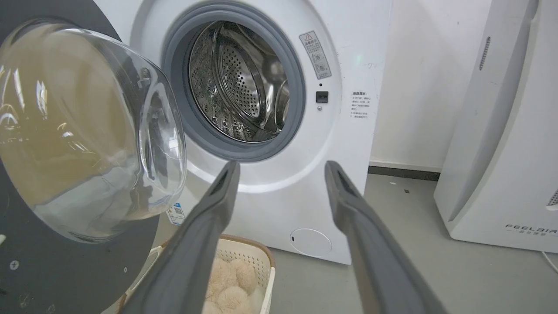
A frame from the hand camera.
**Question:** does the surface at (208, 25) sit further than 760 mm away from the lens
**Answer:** no

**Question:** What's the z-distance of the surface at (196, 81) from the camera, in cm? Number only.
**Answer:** 59.9

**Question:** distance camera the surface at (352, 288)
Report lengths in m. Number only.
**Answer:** 0.543

